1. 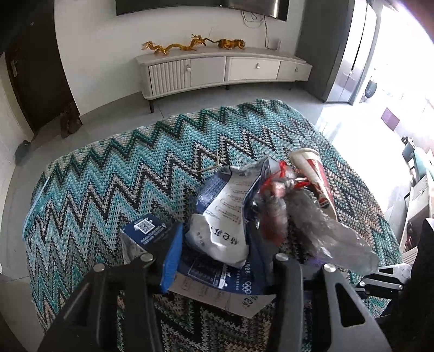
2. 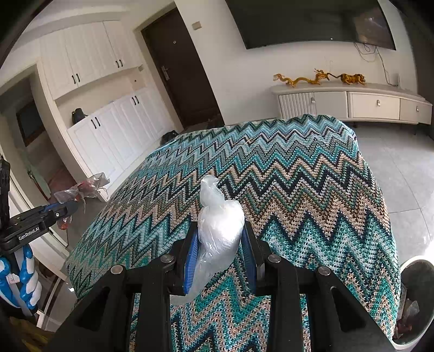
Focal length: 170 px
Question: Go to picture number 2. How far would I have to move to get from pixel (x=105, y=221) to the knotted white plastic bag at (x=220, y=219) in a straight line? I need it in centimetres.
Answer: approximately 36.5 centimeters

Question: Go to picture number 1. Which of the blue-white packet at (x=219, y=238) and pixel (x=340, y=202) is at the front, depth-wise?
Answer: the blue-white packet at (x=219, y=238)

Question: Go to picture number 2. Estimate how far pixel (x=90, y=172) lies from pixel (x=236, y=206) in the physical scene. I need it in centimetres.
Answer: approximately 194.0 centimeters

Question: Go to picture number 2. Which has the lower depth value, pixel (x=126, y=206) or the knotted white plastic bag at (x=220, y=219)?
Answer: the knotted white plastic bag at (x=220, y=219)

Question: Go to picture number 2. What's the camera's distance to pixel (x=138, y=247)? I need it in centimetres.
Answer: approximately 23.6 centimeters

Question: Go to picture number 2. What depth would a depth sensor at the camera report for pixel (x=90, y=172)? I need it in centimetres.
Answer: approximately 142.0 centimeters

